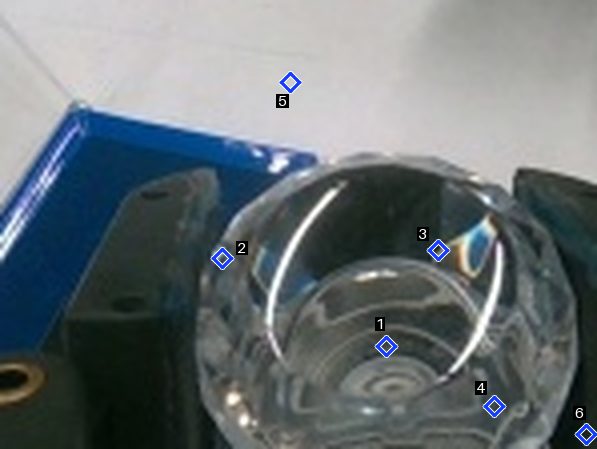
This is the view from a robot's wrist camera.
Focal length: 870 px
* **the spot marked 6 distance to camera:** 92 mm
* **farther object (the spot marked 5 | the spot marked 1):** The spot marked 5
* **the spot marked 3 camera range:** 105 mm
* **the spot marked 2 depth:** 100 mm
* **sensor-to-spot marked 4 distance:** 91 mm
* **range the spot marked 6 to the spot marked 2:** 45 mm
